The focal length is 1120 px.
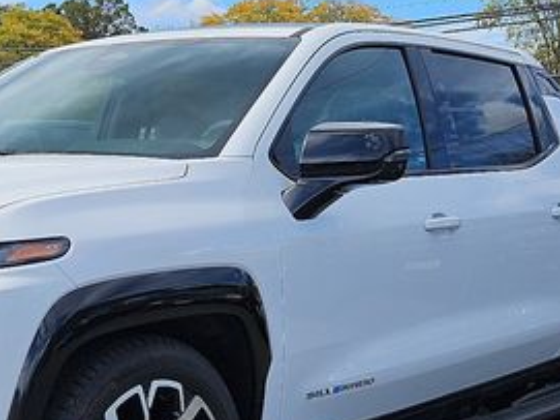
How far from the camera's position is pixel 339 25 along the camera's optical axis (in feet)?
13.4

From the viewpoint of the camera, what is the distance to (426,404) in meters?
4.07

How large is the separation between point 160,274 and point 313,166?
649 millimetres

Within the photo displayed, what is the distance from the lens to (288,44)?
3.84 meters

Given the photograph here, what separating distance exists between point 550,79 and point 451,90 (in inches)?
44.6

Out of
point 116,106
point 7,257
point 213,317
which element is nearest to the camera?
point 7,257

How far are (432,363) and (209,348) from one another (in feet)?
3.48

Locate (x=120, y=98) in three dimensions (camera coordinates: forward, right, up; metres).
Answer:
(3.79, -0.54, 0.38)

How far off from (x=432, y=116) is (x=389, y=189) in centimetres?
61

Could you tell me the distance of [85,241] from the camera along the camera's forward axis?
2.76m

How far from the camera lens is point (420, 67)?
4358 mm

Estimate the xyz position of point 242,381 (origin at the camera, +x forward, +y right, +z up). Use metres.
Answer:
(3.27, -0.11, -0.50)

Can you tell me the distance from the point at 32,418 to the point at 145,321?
449mm

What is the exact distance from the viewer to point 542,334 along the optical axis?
4787 mm

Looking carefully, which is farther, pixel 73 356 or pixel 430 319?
pixel 430 319

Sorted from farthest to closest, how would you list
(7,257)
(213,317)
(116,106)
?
(116,106) → (213,317) → (7,257)

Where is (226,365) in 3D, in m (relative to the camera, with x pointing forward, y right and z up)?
(3.28, -0.16, -0.46)

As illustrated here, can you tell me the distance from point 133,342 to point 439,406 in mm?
1627

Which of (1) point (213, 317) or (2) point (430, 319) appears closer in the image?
(1) point (213, 317)

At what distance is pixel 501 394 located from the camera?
15.3ft

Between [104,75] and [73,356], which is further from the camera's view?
[104,75]

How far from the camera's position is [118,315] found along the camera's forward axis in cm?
279

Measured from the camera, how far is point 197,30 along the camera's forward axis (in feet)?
13.8
